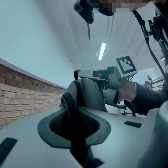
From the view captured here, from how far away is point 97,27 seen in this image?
1.115 metres

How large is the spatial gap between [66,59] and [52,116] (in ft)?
6.636

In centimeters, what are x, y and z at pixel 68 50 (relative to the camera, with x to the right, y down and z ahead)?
(-60.9, -138.4, 204.7)

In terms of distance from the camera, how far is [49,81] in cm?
71.7

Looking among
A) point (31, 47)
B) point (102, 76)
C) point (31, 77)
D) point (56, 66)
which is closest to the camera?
point (102, 76)

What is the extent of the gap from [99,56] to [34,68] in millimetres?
2664

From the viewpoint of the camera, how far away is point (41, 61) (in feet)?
1.808

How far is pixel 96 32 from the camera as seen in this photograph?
124.7 cm

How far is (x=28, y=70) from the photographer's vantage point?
1.178 ft

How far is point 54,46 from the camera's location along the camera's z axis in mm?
936

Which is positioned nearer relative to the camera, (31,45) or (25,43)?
(25,43)

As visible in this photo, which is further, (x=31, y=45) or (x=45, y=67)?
(x=45, y=67)

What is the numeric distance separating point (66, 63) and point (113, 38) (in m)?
2.116

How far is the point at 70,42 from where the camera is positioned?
169.7 centimetres

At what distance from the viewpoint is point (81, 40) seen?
5.696 ft

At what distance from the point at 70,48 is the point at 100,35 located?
1237mm

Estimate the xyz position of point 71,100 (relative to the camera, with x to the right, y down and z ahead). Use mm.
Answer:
(-22, 30, 100)
